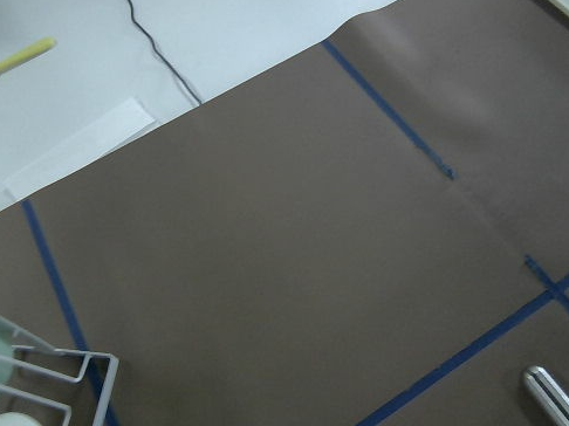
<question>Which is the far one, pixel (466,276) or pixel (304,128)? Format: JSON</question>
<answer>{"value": "pixel (304,128)"}</answer>
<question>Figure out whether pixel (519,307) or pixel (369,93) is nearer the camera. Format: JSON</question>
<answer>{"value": "pixel (519,307)"}</answer>
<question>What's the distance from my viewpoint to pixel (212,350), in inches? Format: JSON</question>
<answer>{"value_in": 20}</answer>
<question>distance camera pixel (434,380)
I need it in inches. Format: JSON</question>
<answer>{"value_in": 19}</answer>
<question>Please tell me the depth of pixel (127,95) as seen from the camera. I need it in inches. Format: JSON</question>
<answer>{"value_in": 32}</answer>
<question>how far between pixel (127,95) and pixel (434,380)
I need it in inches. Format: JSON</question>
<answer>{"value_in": 23}</answer>
